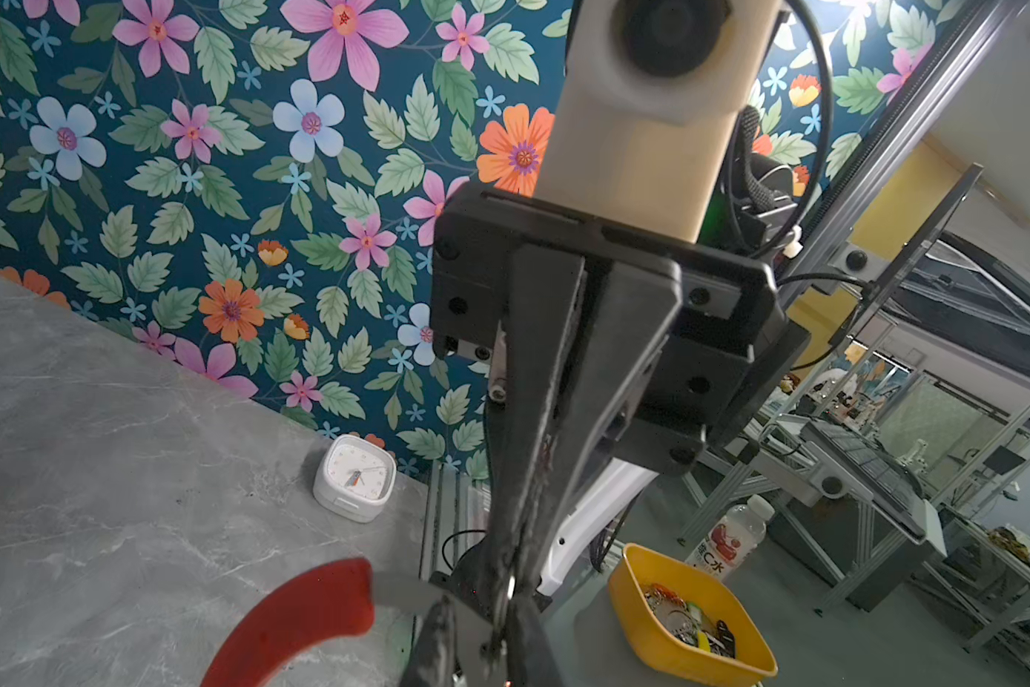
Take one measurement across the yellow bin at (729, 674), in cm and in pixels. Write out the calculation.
Physical span ~ 25.8 cm
Edges: (608, 589), (776, 663)
Span in pixels = sqrt((776 - 608)**2 + (663 - 589)**2) = 184 px
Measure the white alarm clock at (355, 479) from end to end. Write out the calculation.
Physical span ~ 9.1 cm
Edges: (338, 513), (373, 444)
Span in pixels = sqrt((373 - 338)**2 + (513 - 444)**2) = 77 px
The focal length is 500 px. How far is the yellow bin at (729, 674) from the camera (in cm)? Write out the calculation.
Depth = focal length * physical span / span in pixels = 500 * 25.8 / 184 = 70.1 cm
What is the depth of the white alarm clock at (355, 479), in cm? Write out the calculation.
Depth = focal length * physical span / span in pixels = 500 * 9.1 / 77 = 59.1 cm
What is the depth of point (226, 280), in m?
0.686
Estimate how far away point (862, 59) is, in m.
0.611
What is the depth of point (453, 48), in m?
0.594
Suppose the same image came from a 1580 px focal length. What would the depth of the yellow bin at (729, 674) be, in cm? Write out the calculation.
Depth = focal length * physical span / span in pixels = 1580 * 25.8 / 184 = 221.5 cm
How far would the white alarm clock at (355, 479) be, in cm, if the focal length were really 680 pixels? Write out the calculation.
Depth = focal length * physical span / span in pixels = 680 * 9.1 / 77 = 80.4 cm
